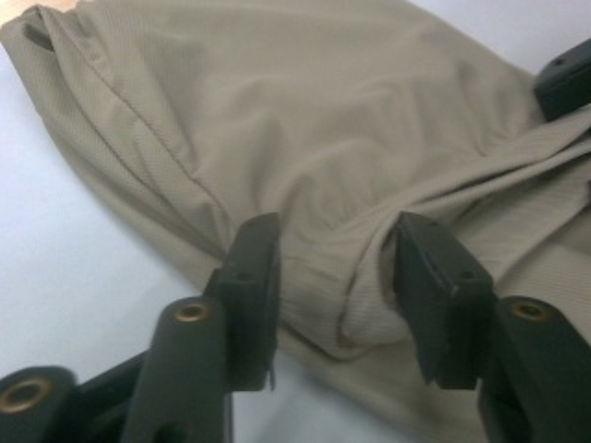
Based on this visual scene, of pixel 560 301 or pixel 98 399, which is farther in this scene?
pixel 560 301

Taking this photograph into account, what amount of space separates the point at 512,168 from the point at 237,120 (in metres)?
0.103

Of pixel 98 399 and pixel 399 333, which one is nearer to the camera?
pixel 98 399

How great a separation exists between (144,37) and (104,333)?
127mm

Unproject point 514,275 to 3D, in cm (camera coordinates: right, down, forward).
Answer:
(6.6, 1.6, 11.9)

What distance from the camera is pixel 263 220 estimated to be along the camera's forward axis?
10.5cm

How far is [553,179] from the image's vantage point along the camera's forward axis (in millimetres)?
146

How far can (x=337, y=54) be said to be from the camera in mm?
187

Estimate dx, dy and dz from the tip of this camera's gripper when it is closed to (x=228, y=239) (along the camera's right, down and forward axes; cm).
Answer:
(-3.0, -0.2, 0.3)

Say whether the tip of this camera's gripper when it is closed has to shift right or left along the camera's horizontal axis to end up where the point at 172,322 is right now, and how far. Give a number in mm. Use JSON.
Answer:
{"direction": "left", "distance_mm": 32}

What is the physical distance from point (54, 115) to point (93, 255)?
6.3 cm

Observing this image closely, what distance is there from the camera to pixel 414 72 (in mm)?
175

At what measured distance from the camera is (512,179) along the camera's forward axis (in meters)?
0.134

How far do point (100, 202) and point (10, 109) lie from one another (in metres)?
0.080

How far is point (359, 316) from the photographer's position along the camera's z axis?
0.317 feet

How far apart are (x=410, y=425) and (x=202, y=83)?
0.489ft

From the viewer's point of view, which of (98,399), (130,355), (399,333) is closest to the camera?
(98,399)

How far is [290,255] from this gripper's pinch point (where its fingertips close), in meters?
0.013

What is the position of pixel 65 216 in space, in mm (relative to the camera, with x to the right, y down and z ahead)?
(-87, -2, 152)

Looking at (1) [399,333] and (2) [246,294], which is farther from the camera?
(1) [399,333]

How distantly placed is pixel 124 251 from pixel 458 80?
0.502ft

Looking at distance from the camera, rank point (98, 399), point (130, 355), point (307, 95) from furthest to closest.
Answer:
1. point (307, 95)
2. point (130, 355)
3. point (98, 399)

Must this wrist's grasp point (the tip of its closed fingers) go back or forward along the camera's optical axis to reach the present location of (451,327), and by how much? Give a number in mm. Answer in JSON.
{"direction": "back", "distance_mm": 42}

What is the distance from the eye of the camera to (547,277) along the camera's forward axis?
0.118 metres

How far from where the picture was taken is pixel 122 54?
0.561 feet

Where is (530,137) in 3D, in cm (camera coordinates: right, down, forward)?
(9.1, -3.2, 15.3)

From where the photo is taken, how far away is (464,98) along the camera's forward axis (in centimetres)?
16.8
